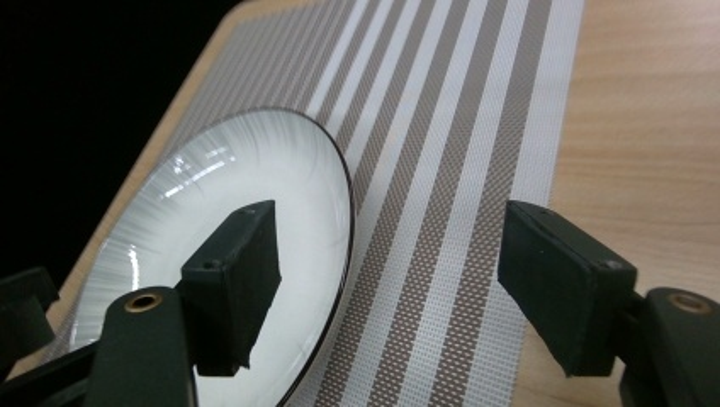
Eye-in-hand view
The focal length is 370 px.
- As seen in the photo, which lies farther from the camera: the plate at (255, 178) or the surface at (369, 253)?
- Seen from the camera, of the plate at (255, 178) and the surface at (369, 253) the further one is the plate at (255, 178).
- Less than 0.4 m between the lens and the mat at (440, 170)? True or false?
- true
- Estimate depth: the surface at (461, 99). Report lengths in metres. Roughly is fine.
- From where the picture was taken, the surface at (461, 99) is about 0.18 m away.
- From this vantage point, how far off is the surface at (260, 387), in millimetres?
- Along the camera's viewing axis, the surface at (260, 387) is 163 mm out.
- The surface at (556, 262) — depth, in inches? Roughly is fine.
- From the viewpoint of this photo, the surface at (556, 262) is 3 in away.
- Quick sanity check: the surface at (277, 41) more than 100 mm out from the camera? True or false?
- true
